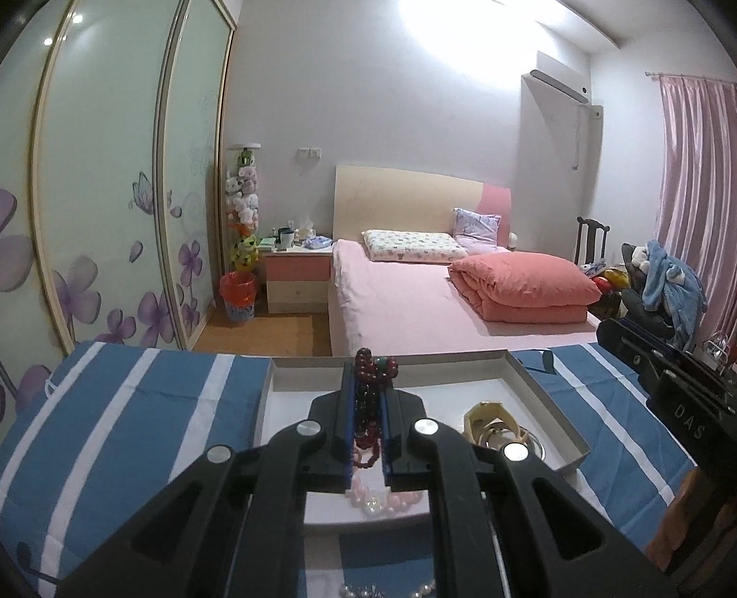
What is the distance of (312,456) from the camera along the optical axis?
0.07 m

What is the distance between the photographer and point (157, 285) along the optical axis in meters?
1.15

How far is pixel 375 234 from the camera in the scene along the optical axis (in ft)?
6.45

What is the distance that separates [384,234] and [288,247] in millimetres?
662

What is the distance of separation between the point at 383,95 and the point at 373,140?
1.239ft

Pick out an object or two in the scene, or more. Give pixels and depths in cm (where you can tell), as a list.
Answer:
- shallow white tray [549,407]: 28.5 cm
- folded pink quilt [524,285]: 112.1 cm
- pink bead bracelet [387,501]
- blue-and-white striped cloth [130,418]: 23.2 cm
- dark red bead string [368,418]

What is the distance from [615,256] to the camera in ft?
6.62

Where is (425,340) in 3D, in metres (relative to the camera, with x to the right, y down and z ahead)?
(0.205, 0.149, 1.036)

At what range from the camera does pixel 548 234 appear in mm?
2422

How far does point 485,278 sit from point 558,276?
0.38 meters

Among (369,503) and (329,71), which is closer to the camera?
(369,503)

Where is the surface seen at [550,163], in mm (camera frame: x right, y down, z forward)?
(1718, -1278, 2144)

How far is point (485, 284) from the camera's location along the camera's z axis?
1237 mm

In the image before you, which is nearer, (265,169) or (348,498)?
(348,498)

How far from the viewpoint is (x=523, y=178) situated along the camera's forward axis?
7.111 ft

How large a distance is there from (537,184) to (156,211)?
287.1 centimetres

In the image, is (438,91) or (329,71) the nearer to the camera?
(329,71)

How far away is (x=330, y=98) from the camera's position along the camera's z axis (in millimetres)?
1732
